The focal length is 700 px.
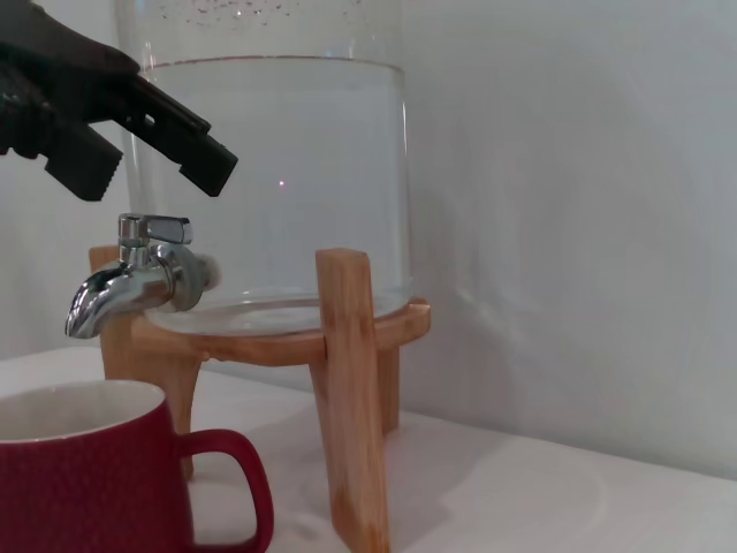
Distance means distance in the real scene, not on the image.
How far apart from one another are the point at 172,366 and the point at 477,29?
285mm

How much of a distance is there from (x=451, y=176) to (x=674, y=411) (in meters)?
0.206

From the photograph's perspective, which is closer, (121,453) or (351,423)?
(121,453)

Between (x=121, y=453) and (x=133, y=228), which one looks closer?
(x=121, y=453)

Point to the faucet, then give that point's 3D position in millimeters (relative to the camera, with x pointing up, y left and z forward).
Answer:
(133, 275), at (2, 112, 323)

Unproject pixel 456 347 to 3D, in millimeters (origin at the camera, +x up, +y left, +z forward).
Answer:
(-49, -59, 510)

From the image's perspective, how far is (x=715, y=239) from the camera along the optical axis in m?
0.392

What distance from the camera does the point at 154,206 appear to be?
0.347 m

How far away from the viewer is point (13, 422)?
30.2 cm

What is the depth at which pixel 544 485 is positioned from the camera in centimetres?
41.2

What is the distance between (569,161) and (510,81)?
0.211ft

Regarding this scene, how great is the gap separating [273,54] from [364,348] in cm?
14.3

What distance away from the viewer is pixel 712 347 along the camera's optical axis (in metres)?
0.405

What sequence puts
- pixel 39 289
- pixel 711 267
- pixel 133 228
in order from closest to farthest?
1. pixel 133 228
2. pixel 711 267
3. pixel 39 289

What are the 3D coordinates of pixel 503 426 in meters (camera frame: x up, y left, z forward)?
(-0.105, -0.091, 0.498)

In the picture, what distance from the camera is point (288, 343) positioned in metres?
0.328

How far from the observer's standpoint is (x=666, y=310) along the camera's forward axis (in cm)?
41.6

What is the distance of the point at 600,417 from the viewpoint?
454 millimetres

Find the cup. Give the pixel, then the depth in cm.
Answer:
[105, 472], 26.4 cm
